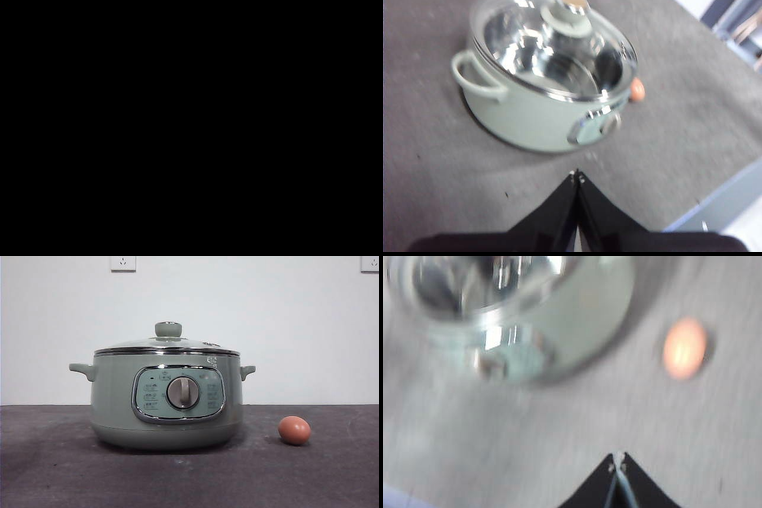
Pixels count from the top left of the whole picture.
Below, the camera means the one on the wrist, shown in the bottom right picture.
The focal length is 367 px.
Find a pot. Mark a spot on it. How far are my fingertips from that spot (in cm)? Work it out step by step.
Where the fingertips would meet: pixel (618, 462), depth ~ 13.4 cm
Pot: pixel (570, 302), depth ~ 33.4 cm
Forward = object depth - fingertip depth = 33.4 - 13.4 = 20.0 cm
Right of the fingertips ~ -4.3 cm
Down from the fingertips ~ -10.7 cm
Distance = sqrt(forward**2 + right**2 + down**2) = sqrt(20.0**2 + (-4.3)**2 + (-10.7)**2) = 23.1 cm
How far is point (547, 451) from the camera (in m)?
0.407
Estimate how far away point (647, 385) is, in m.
0.407
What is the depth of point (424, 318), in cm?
34.4
